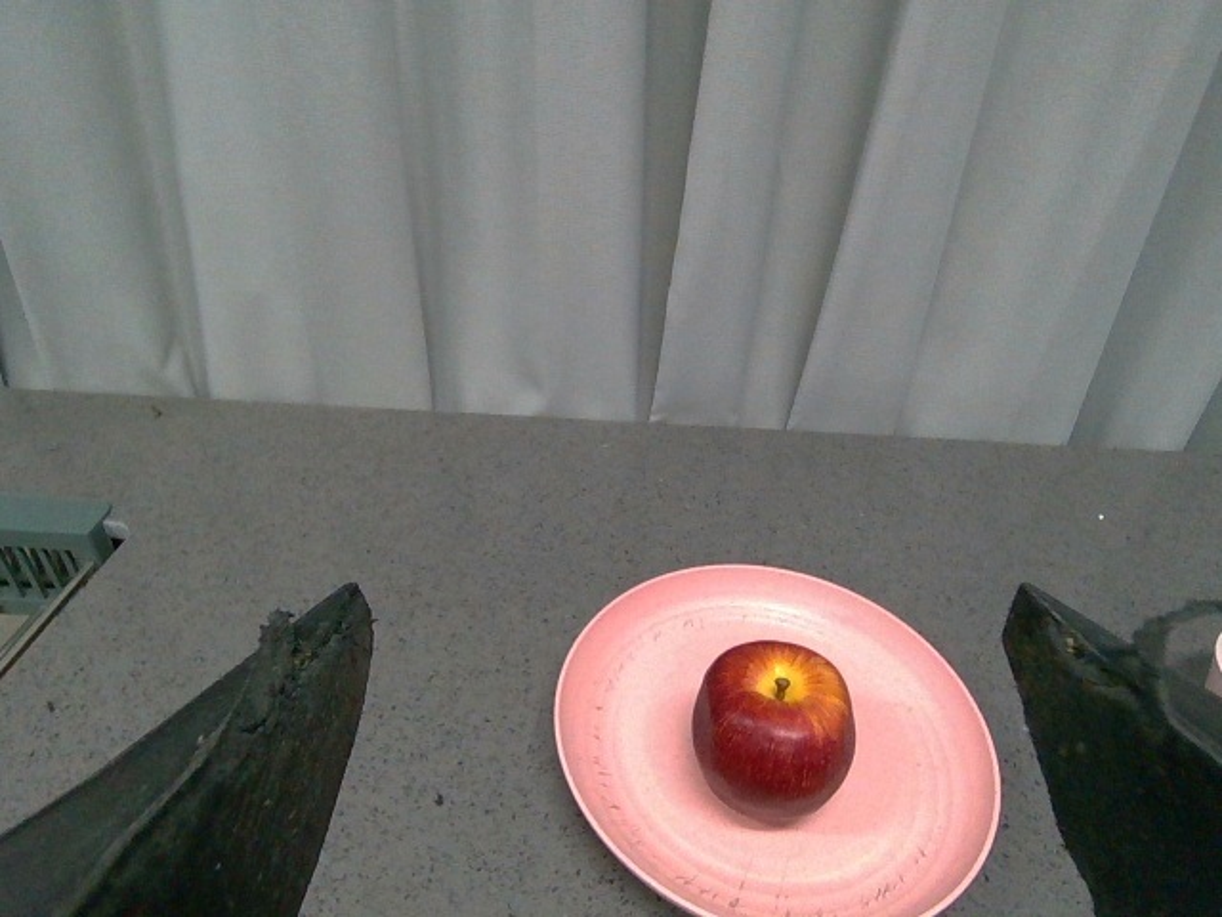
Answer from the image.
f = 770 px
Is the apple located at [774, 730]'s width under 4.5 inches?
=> yes
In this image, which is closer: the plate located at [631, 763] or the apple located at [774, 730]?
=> The apple is closest.
